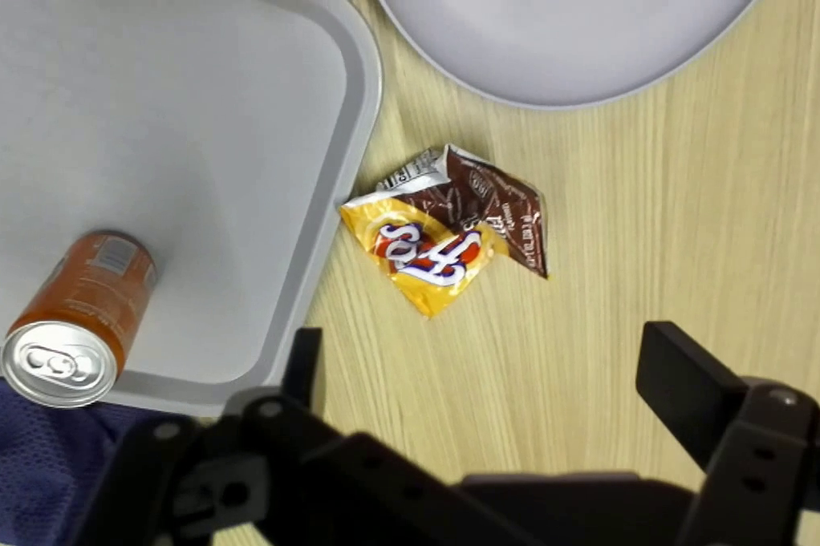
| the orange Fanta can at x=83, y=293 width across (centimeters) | 6 |
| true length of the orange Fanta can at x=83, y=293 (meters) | 0.11 |
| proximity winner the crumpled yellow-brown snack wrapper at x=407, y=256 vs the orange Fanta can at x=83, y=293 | orange Fanta can |
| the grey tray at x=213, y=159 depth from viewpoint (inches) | 14 |
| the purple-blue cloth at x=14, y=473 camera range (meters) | 0.39 |
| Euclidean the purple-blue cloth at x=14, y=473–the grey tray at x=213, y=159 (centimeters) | 25 |
